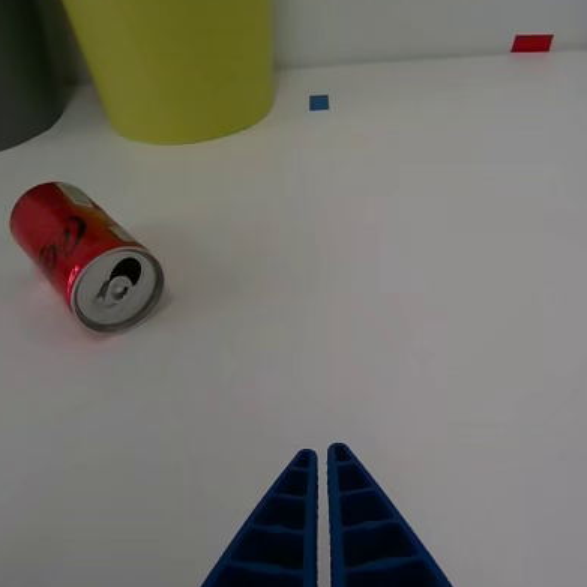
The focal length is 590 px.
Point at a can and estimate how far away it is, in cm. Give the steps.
Location: (84, 257)
Edge pixels: (53, 286), (116, 223)
Size in the image = √((116 - 53)² + (286 - 223)²) = 89 px
True size ≈ 4.7 cm
Distance = focal length × true size / size in the image = 590 × 4.7 / 89 = 31.2 cm
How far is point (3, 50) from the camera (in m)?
0.488
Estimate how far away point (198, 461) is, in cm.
26.3
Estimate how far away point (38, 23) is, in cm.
53.0
